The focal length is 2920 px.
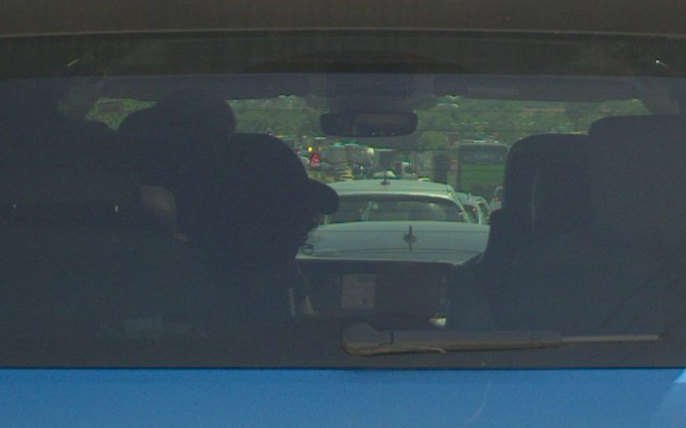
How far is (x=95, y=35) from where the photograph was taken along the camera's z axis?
387 centimetres

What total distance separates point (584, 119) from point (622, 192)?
0.17 meters

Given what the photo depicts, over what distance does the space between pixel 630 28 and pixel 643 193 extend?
272 millimetres

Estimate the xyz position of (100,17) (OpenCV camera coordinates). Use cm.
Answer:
(-32, -25, 381)

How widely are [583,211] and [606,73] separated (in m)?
0.19

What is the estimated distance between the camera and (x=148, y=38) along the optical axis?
3942mm

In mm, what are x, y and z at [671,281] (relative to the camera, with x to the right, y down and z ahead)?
(444, 90, 3938)

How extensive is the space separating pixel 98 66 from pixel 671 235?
2.64 ft

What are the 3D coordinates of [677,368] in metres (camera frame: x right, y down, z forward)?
(0.44, 0.20, 3.79)

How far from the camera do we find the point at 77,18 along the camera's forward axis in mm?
3833

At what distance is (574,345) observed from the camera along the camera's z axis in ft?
12.4

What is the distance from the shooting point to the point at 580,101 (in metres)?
3.92

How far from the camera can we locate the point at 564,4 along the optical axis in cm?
377

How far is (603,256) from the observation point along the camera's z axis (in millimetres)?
3857

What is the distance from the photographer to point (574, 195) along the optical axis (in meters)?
4.08

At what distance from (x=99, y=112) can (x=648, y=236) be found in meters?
0.76

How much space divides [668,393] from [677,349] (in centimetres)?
13

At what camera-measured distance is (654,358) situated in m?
3.83
